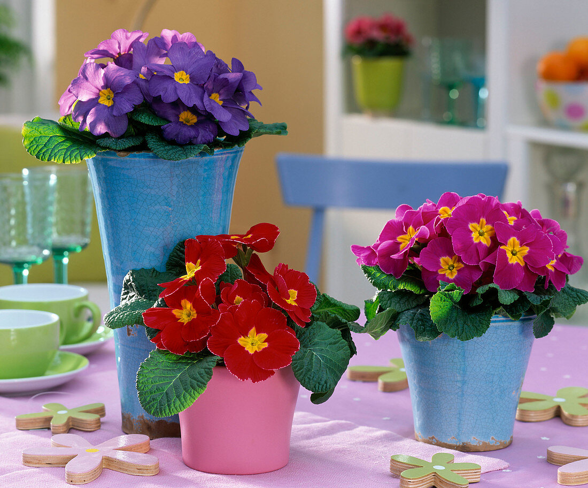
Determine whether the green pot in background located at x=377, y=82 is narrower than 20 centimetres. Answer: yes
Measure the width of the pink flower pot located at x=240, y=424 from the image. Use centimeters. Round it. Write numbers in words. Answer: ten centimetres
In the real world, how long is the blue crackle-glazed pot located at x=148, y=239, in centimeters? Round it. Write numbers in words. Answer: twenty-four centimetres
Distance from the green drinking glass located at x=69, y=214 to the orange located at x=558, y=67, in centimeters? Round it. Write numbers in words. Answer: ninety-nine centimetres
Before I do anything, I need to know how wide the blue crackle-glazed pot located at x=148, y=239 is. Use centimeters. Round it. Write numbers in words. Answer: eleven centimetres
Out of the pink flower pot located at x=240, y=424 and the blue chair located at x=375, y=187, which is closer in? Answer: the pink flower pot
